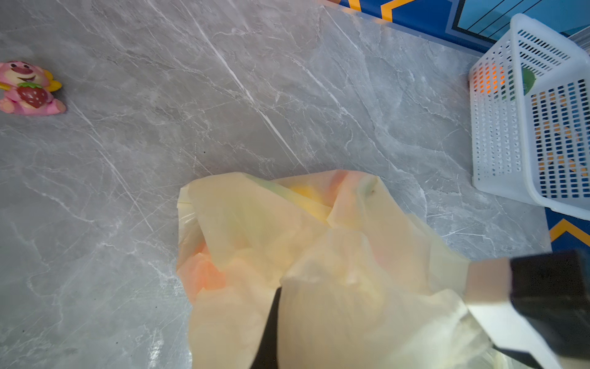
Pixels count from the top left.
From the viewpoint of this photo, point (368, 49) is 0.420 metres away.
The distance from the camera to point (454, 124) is 0.456 metres.
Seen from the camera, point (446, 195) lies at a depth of 0.419 metres.
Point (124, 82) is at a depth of 0.288 metres.
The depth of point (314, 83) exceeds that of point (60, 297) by 0.135 metres.
